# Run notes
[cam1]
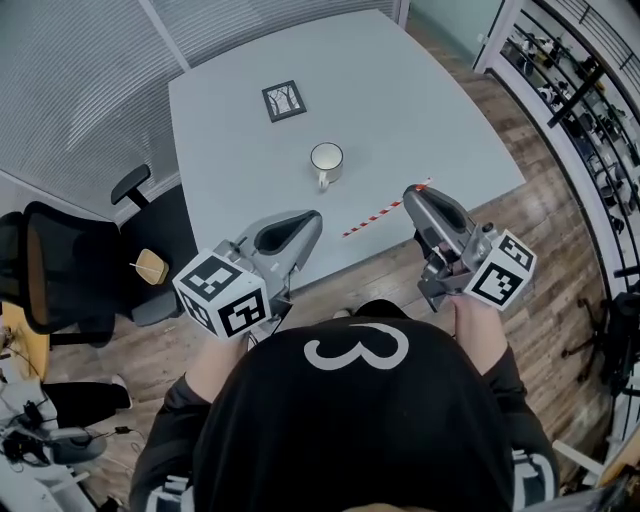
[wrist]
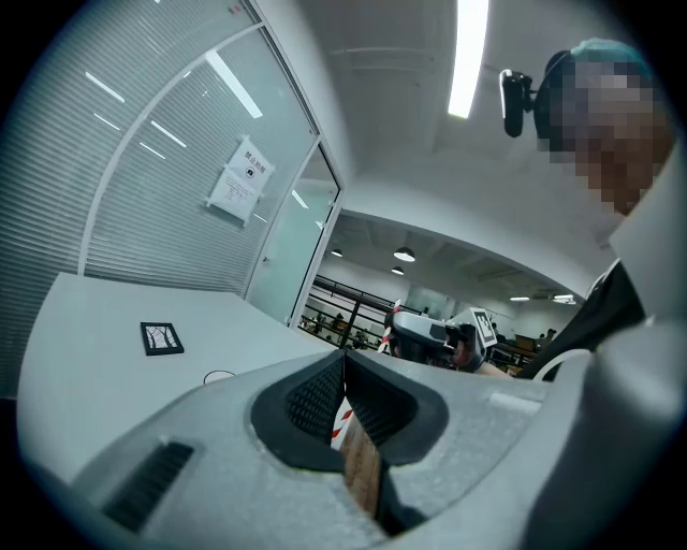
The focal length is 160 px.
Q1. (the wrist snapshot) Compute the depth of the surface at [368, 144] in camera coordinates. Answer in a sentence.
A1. Seen from the camera, the surface at [368, 144] lies at a depth of 2.42 m.

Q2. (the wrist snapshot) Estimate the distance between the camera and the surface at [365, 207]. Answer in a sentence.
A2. Measured from the camera, the surface at [365, 207] is 2.28 m away.

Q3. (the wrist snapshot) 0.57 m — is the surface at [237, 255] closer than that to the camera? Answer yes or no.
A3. No.

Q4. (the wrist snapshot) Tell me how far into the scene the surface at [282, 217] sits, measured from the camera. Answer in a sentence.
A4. In camera coordinates, the surface at [282, 217] has a depth of 1.40 m.

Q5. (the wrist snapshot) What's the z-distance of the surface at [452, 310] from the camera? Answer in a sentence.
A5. Looking through the camera, the surface at [452, 310] is about 4.21 m away.

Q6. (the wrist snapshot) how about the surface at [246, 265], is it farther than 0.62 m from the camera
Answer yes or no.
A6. Yes.

